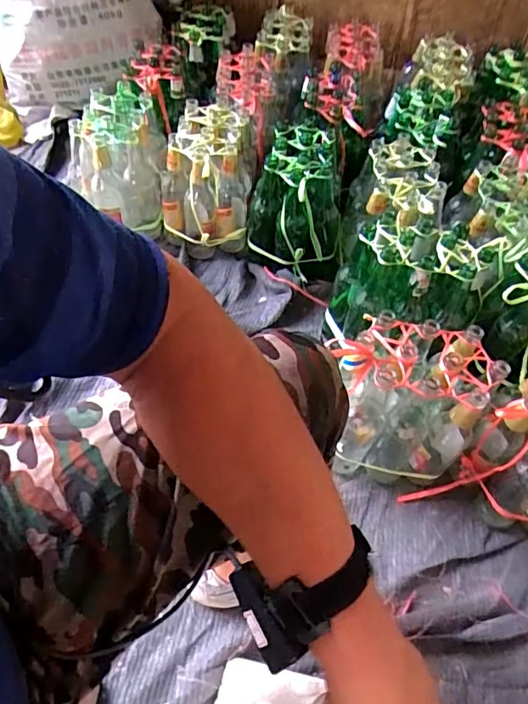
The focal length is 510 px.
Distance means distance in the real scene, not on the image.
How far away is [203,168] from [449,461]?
2.394 ft

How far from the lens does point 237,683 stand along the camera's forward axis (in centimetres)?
63.3

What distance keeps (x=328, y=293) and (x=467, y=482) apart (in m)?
0.48

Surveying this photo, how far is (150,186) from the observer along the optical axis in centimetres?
113.2

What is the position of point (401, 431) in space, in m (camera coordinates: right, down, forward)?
(0.221, 0.128, 0.819)

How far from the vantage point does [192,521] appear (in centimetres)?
40.4

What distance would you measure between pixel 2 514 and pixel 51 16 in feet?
4.30

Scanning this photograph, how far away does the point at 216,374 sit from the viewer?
31.7 cm

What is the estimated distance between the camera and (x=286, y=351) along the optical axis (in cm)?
41.9

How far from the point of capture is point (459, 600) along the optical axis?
81.4 centimetres

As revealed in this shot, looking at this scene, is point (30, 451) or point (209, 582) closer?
point (30, 451)

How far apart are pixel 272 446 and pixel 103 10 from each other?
135.2 centimetres

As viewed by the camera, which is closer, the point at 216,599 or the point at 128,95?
the point at 216,599

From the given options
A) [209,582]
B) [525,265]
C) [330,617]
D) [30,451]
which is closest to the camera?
[330,617]

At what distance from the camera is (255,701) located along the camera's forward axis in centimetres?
62.1

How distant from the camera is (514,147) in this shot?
111.0cm

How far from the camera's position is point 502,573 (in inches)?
33.31

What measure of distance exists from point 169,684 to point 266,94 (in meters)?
1.18

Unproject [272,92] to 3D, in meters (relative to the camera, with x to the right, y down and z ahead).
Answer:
(0.019, -0.611, 1.193)

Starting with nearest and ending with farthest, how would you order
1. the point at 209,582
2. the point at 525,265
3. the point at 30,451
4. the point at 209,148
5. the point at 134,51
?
1. the point at 30,451
2. the point at 209,582
3. the point at 525,265
4. the point at 209,148
5. the point at 134,51

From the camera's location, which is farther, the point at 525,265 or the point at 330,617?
the point at 525,265

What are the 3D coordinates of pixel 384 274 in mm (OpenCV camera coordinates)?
(218, -140, 915)

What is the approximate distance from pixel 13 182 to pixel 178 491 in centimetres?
24.5
